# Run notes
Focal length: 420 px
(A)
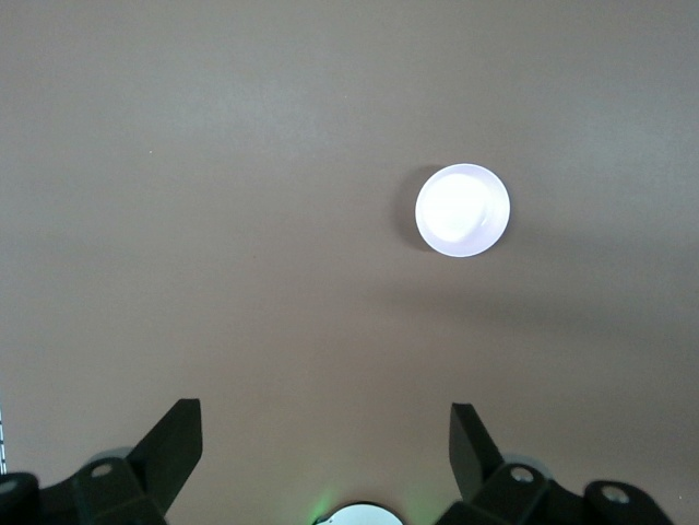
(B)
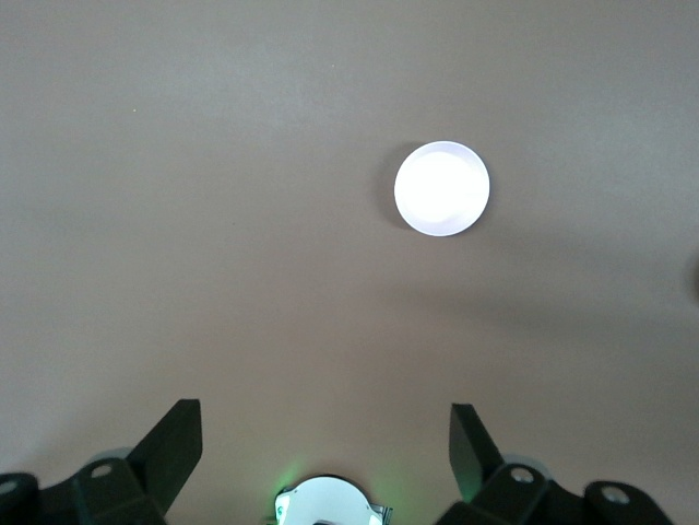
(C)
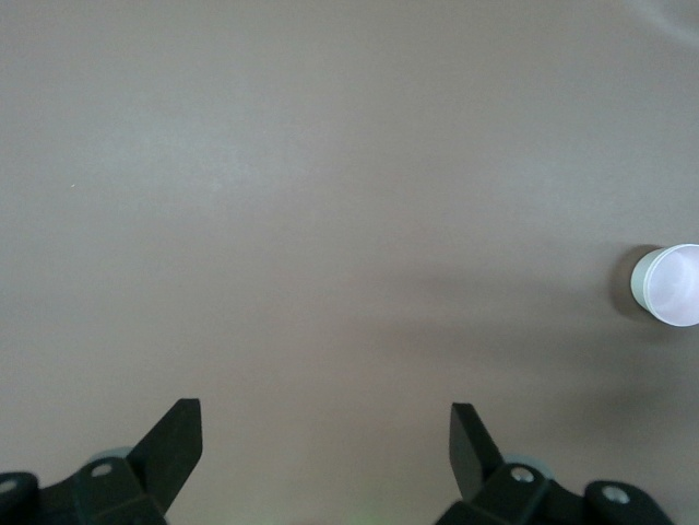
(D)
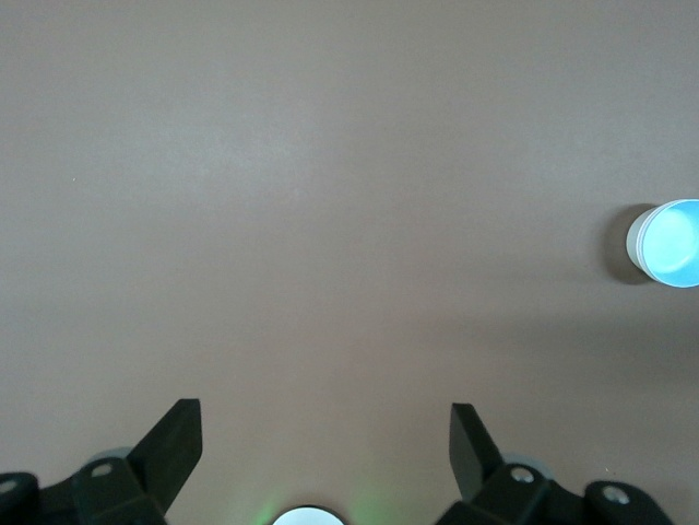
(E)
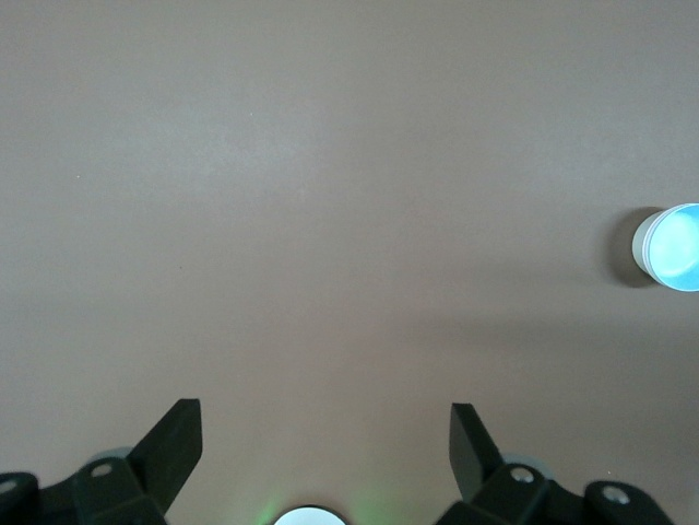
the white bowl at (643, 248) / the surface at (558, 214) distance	0.121 meters
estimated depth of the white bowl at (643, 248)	0.589 meters
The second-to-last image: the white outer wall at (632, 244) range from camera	0.602 meters
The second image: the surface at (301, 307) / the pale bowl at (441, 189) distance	0.270 meters
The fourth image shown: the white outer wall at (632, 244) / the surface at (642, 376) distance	0.217 meters
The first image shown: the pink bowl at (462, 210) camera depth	0.585 meters
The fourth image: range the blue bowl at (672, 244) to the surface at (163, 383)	0.812 meters
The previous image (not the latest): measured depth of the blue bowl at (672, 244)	0.604 meters
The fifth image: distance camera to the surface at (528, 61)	0.594 meters
